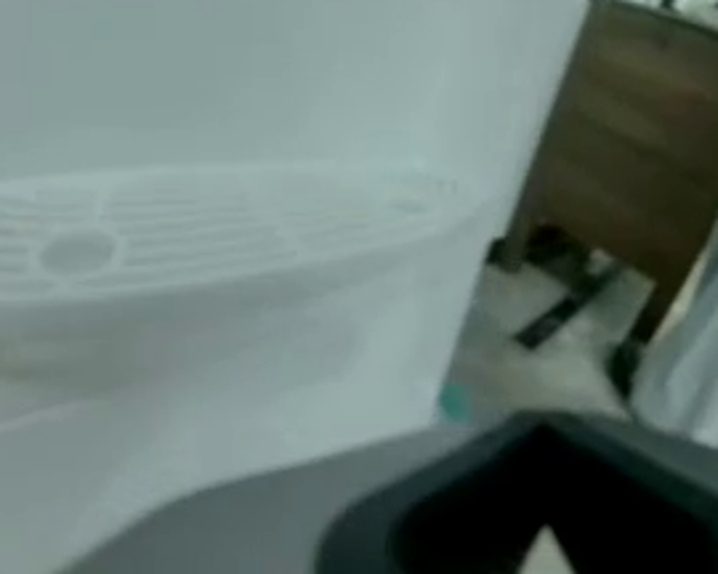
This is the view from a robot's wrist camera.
Give me the depth of the spot at column 517, row 219. Report lengths in millimeters. Just the number.
=> 916
What's the depth to the spot at column 168, row 293 in millimeters? Just the number.
=> 120
What depth does the camera see the spot at column 378, row 410 at in millimeters? Just the number.
=> 268
Say whether the spot at column 373, row 216 is located less than 300 millimetres from the camera that shot this. Yes or no?
=> Yes
Which of the spot at column 714, row 195 or the spot at column 620, row 368 is the shorter distance from the camera?
=> spot at column 714, row 195
Tell me the distance between the camera and the spot at column 211, row 192. Report lengths in millimeters. Just the number.
=> 146
